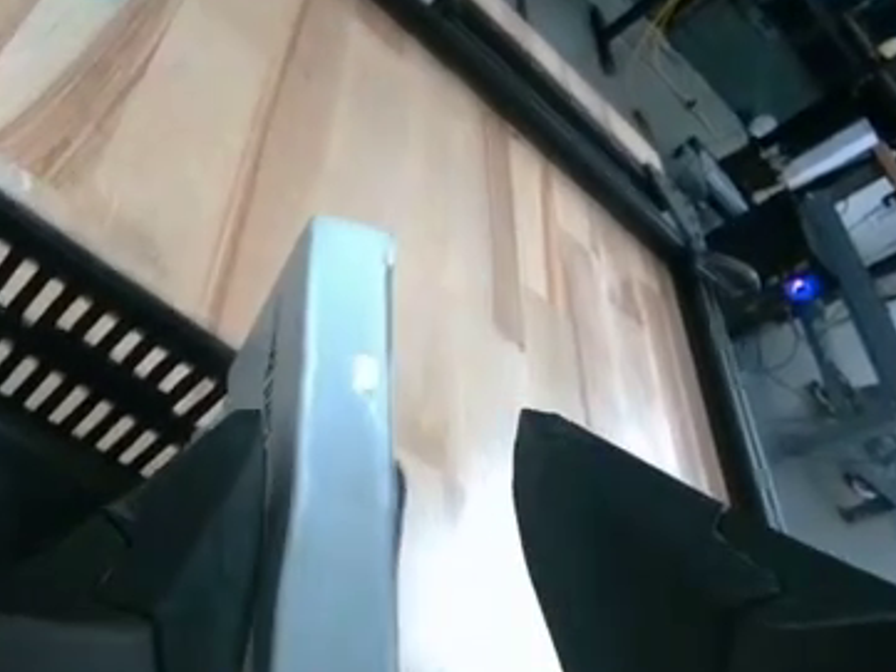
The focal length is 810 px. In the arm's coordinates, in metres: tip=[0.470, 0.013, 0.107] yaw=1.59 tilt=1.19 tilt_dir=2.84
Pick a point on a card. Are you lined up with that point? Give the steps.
Card: at (346, 445)
Where the gripper would land if lowered straight down: (54, 668)
Gap right in the picture ≈ -0.011 m, after correcting for the viewing angle (in raw pixels, the point is right of the landing spot)
Gap up in the picture ≈ -0.004 m
Picture right, in the arm's axes = (cos(yaw), sin(yaw)) = (cos(1.59), sin(1.59)) = (-0.019, 1.000)
Picture up, in the arm's axes = (-sin(yaw), cos(yaw)) = (-1.000, -0.019)
Move = gap right · picture right + gap up · picture up = -0.011 · (-0.019, 1.000) + (-0.004) · (-1.000, -0.019) = (0.004, -0.011) m
Goal = tip + move = (0.470, 0.013) + (0.004, -0.011) = (0.474, 0.002) m
Distance to move = √(0.004² + (-0.011)²) = 0.012 m
Lined up (within 0.02 m)? 0.012 < 0.02, so yes
